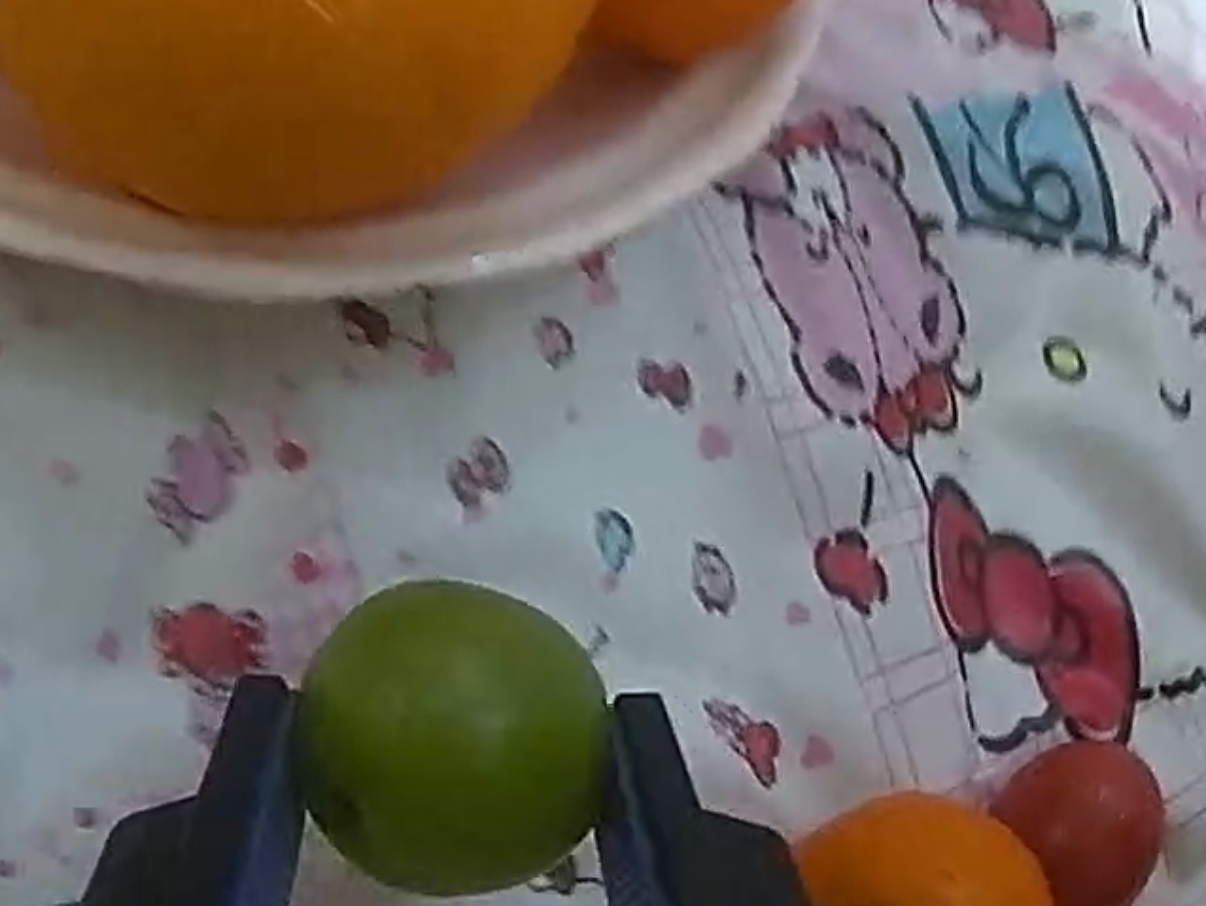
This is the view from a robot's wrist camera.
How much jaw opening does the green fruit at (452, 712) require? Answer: 3.1 cm
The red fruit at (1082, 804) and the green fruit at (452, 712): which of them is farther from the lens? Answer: the red fruit
